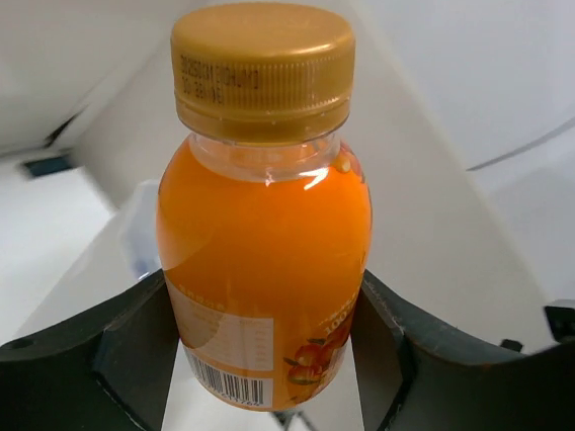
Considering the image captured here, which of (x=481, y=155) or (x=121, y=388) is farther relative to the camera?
(x=481, y=155)

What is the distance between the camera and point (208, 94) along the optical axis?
0.073 meters

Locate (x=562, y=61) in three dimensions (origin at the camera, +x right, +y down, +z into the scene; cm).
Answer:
(68.9, -38.7, 101.1)

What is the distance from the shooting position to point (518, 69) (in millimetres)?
1038

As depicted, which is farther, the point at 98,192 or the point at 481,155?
the point at 481,155

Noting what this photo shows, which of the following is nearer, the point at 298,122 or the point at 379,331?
the point at 298,122

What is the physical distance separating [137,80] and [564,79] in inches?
40.40

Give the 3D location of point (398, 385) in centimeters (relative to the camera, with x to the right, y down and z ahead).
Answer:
(2.3, 3.5, 8.2)

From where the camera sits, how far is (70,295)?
1.376 feet

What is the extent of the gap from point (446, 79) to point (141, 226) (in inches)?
36.37

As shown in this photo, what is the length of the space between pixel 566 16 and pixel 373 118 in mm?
728

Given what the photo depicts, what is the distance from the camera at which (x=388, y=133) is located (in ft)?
2.031

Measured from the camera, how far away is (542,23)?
0.992 meters

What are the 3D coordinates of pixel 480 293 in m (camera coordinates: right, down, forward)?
(0.321, 0.131, 0.661)

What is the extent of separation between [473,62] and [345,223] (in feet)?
3.751

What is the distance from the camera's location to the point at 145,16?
0.574 metres

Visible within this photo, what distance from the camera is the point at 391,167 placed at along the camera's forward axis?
0.634 m

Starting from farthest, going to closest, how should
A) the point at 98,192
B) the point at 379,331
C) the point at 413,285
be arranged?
the point at 98,192
the point at 413,285
the point at 379,331

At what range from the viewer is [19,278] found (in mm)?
542

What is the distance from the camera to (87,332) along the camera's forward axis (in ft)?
0.267

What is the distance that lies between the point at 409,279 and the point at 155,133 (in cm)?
52.5

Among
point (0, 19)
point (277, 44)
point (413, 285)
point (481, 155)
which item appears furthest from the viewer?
point (481, 155)

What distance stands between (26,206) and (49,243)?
0.068 meters
